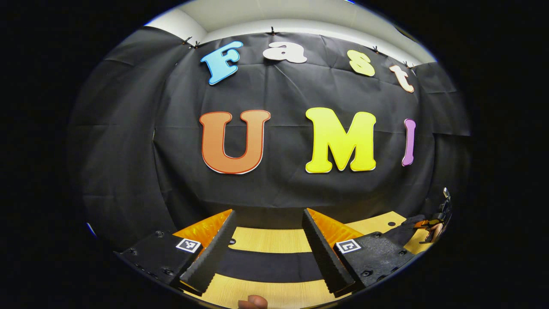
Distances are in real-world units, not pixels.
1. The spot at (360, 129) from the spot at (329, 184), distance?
Roughly 29.8 centimetres.
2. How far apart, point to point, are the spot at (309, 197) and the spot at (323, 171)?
Roughly 13.3 centimetres.
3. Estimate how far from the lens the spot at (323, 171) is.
Roughly 51.1 centimetres.
